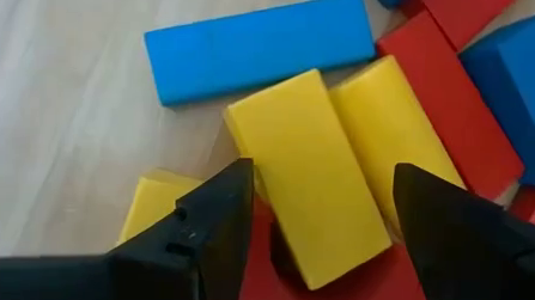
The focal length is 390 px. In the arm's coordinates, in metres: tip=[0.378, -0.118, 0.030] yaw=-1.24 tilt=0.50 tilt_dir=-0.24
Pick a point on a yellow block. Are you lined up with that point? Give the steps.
Yellow block: pixel (284, 124)
Spot straight below the gripper: (321, 182)
Offset right in the picture ~ -0.011 m
Offset up in the picture ~ 0.017 m
Picture right, in the arm's axes = (cos(yaw), sin(yaw)) = (cos(-1.24), sin(-1.24)) = (0.325, -0.946)
Picture up, in the arm's axes = (-sin(yaw), cos(yaw)) = (0.946, 0.325)
Move = offset right * picture right + offset up * picture up = -0.011 * (0.325, -0.946) + 0.017 * (0.946, 0.325) = (0.013, 0.016) m
Goal = tip + move = (0.378, -0.118) + (0.013, 0.016) = (0.391, -0.102) m
Distance to move = sqrt(0.013**2 + 0.016**2) = 0.021 m
Lined up (within 0.02 m)? 0.021 >= 0.02, so no
